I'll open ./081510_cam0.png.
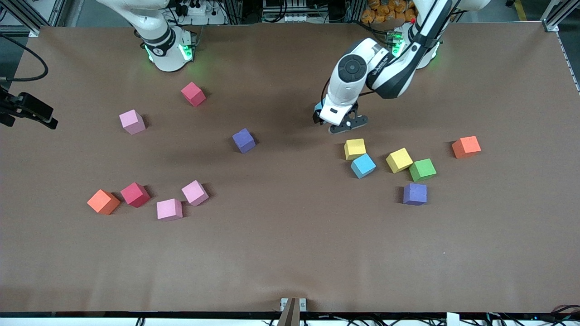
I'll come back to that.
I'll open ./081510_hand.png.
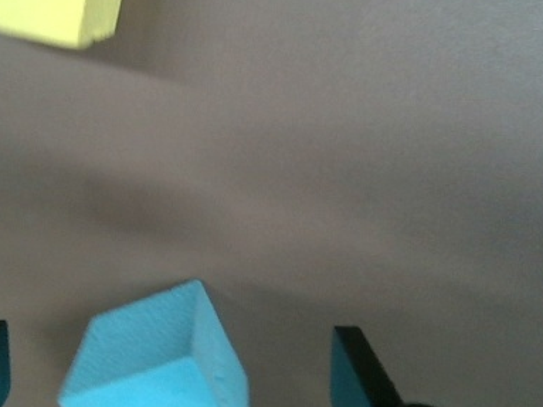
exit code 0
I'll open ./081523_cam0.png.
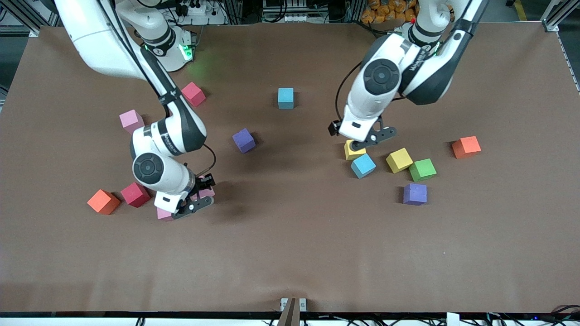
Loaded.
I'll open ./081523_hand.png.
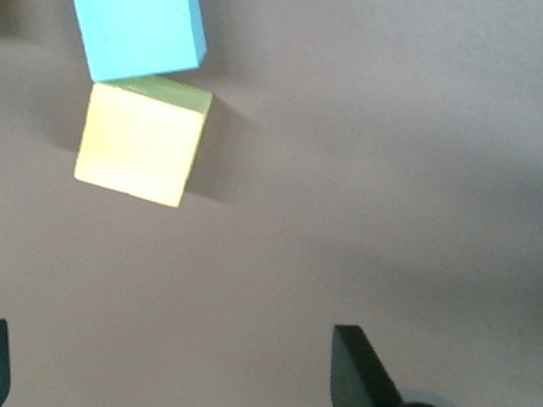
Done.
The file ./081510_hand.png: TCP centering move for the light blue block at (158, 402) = left: 0.8cm / down: 4.3cm
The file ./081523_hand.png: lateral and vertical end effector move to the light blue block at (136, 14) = left: 2.6cm / up: 11.9cm
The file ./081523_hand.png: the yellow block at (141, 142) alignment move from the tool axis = left: 2.6cm / up: 5.1cm
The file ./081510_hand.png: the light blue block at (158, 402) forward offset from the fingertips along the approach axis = 4.7cm
